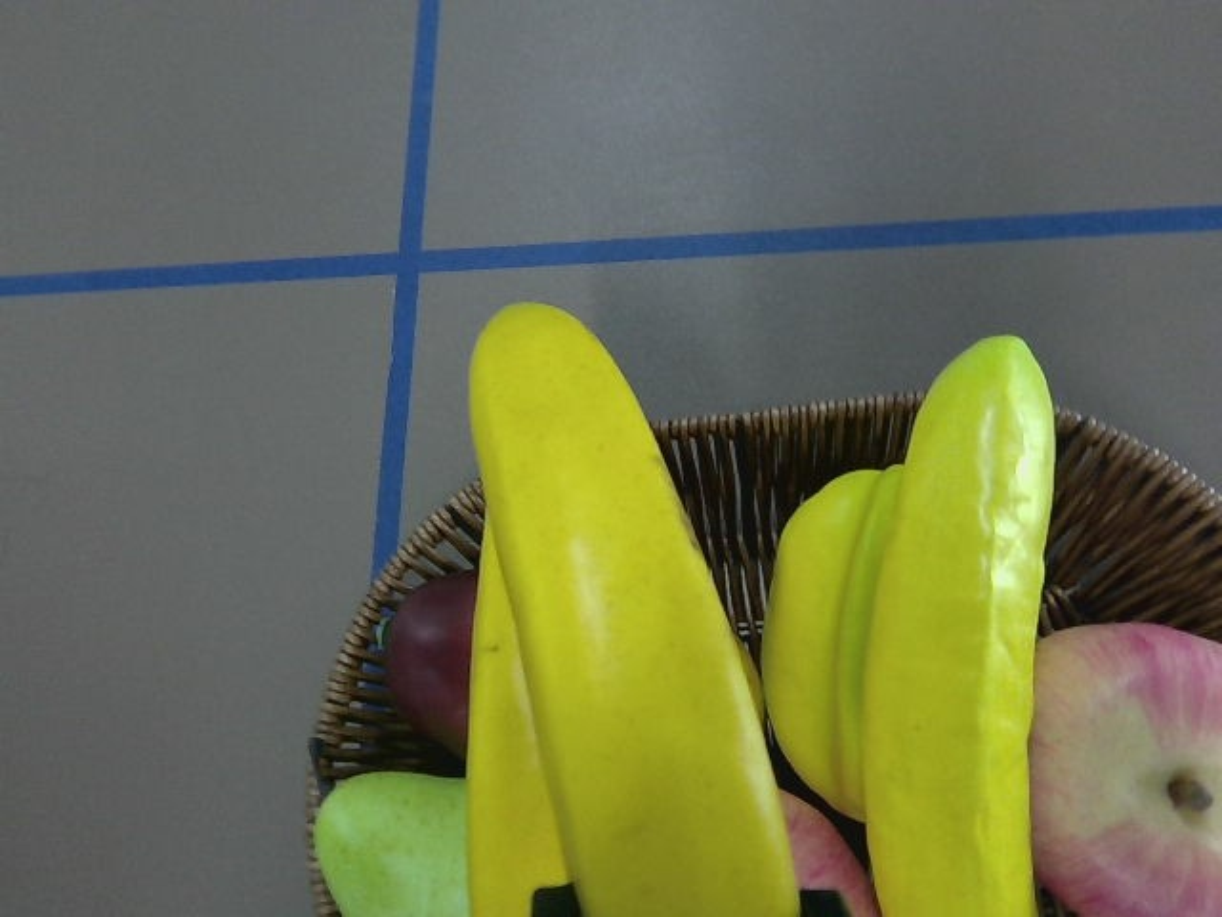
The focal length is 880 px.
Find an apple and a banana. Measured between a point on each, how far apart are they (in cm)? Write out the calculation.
Apple: at (1127, 730), depth ≈ 21.9 cm
Banana: at (646, 726), depth ≈ 11.7 cm
Gap across the image ≈ 12.8 cm
Depth gap = 21.9 - 11.7 = 10.2 cm
Distance = sqrt(gap across the image^2 + depth gap^2) = sqrt(12.8^2 + 10.2^2) = 16.4 cm
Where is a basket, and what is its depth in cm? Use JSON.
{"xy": [1135, 535], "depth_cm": 28.1}
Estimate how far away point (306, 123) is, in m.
0.40
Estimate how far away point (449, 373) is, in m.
0.36
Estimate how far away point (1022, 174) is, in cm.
34.6
